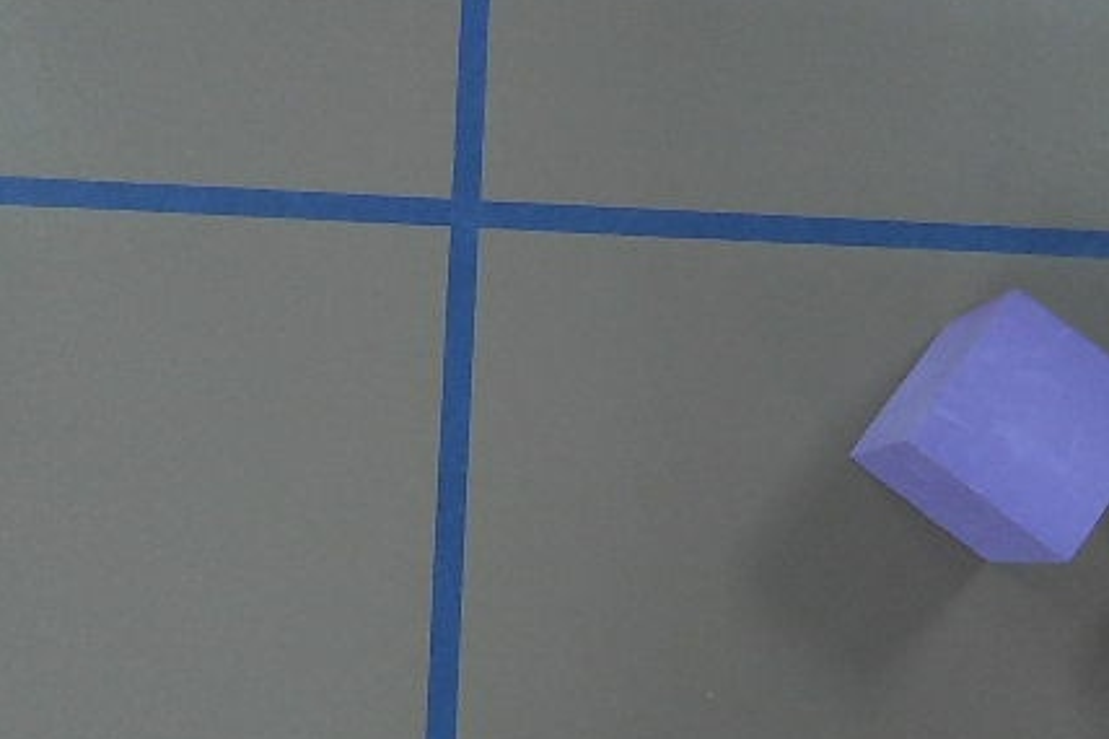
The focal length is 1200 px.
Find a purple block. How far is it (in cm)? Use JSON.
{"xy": [1017, 431], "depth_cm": 35.8}
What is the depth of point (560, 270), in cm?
41.6
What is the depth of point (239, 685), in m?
0.393
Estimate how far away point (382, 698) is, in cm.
39.5
